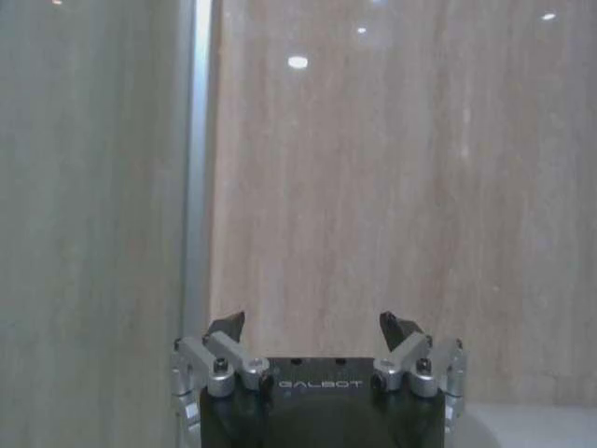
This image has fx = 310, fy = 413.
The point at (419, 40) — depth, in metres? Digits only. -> 0.470
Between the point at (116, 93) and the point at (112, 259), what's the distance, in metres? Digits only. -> 0.165
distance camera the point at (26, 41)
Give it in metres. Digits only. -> 0.411
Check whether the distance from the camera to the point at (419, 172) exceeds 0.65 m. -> nope
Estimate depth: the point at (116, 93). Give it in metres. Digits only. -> 0.402
